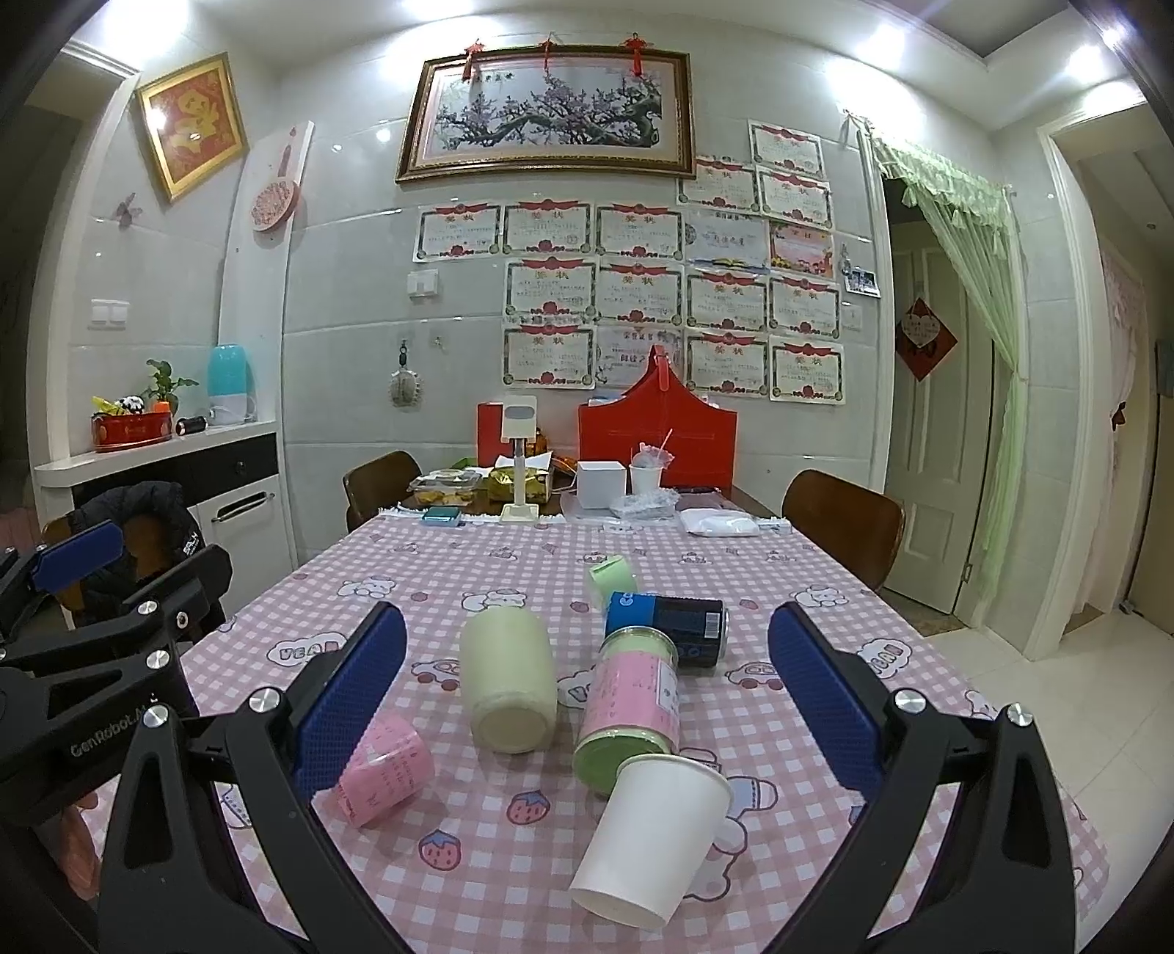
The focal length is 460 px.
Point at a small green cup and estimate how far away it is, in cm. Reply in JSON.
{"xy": [613, 577], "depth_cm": 51.4}
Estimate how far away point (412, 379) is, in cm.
134.3
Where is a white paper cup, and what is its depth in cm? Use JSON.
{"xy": [650, 837], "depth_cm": 17.0}
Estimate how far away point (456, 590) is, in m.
0.566
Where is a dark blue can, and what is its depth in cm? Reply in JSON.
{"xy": [672, 628], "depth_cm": 39.4}
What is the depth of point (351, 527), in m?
0.897
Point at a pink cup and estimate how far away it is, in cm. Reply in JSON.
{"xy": [382, 771], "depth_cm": 20.9}
